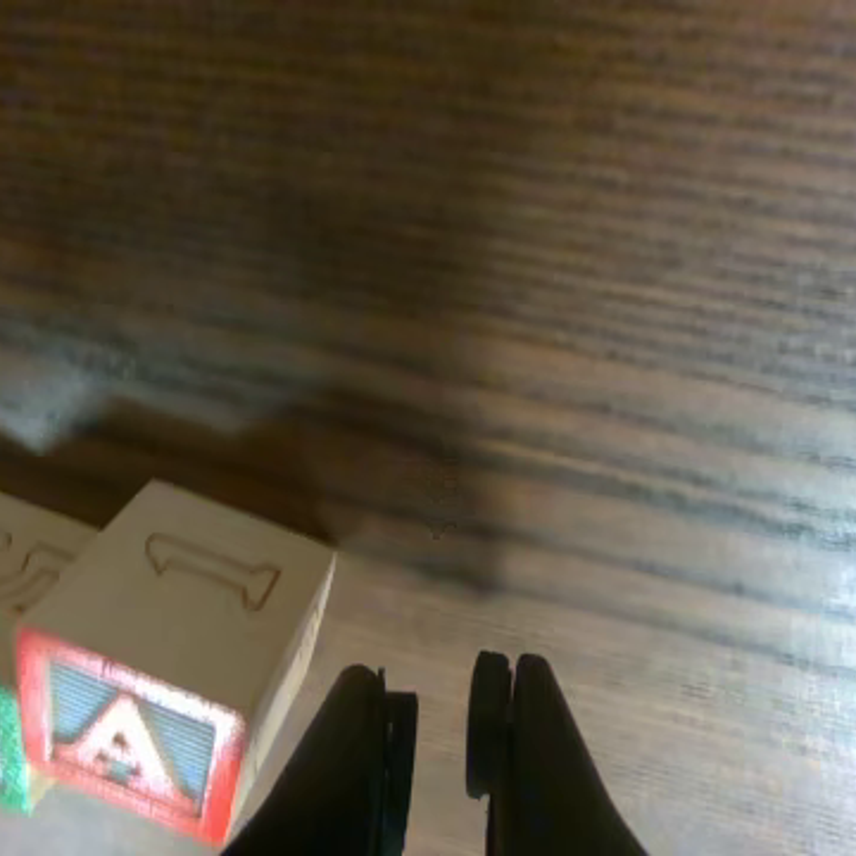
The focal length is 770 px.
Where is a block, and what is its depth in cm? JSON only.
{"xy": [167, 645], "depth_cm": 9.2}
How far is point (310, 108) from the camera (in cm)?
8.1
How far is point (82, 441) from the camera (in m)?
0.114
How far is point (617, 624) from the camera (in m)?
0.104
